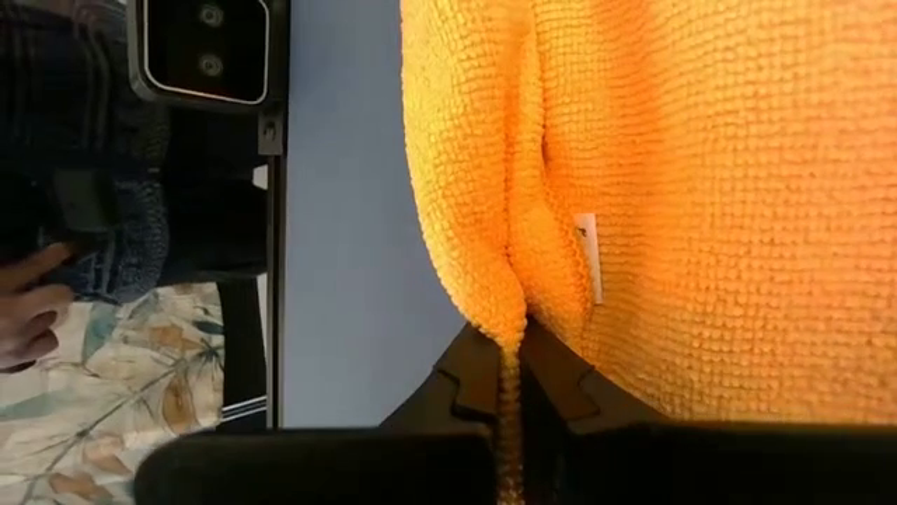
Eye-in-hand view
Horizontally, the gripper falls on this side of the towel at (677, 119) in the photo: left
the on-screen vertical direction for getting the towel at (677, 119) to the small pale label at (586, 229) is down
to get centred horizontally in the frame, the small pale label at (586, 229) needs to go left.
